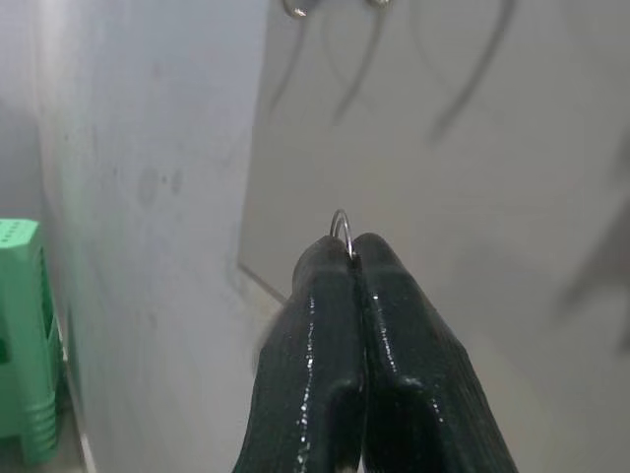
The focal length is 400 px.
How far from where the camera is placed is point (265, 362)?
6.4 cm

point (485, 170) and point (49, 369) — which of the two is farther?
point (49, 369)

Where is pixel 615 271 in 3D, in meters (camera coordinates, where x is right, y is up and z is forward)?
(0.092, -0.012, 0.120)

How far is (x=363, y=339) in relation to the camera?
66 millimetres

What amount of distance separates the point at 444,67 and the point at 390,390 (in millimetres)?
144

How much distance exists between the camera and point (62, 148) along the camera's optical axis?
3.519 ft

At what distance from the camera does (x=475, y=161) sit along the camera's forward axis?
0.504 feet

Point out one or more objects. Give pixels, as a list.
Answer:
- thin metal key ring (341, 223)

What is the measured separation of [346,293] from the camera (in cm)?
7.2

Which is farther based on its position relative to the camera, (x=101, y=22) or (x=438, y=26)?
(x=101, y=22)

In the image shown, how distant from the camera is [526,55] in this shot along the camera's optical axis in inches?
5.36

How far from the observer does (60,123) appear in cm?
107.9

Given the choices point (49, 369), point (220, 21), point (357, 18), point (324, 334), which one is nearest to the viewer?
point (324, 334)

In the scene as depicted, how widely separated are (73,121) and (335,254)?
1050 millimetres

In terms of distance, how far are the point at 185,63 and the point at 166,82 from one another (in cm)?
5.5

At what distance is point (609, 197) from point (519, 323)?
5.2cm

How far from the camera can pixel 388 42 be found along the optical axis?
18.5cm

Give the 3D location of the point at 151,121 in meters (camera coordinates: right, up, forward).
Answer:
(-0.195, 0.131, 0.471)
